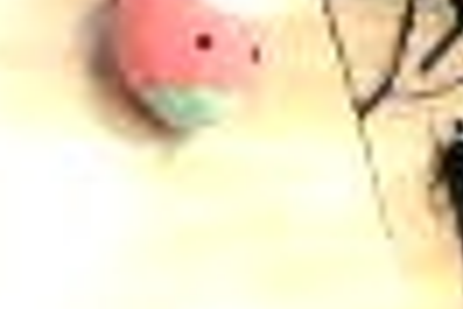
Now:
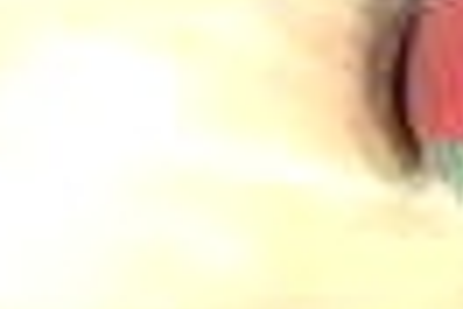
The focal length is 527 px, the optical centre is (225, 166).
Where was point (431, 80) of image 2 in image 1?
[126, 57]
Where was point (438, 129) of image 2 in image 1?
[145, 88]
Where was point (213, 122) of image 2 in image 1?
out of view
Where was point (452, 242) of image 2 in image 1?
[235, 177]
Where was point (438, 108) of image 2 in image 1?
[136, 73]
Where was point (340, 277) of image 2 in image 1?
[119, 220]
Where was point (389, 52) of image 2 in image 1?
[114, 54]
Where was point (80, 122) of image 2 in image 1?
out of view
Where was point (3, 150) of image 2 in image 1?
out of view
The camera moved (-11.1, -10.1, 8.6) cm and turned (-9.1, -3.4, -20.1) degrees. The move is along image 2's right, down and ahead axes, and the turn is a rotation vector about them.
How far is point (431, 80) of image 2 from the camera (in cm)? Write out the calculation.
Match in image 1: (126, 57)
Lens distortion: too large to triangulate
Depth ≈ 25.1 cm
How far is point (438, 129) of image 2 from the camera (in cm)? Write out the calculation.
Match in image 1: (145, 88)
Lens distortion: too large to triangulate
Depth ≈ 25.5 cm
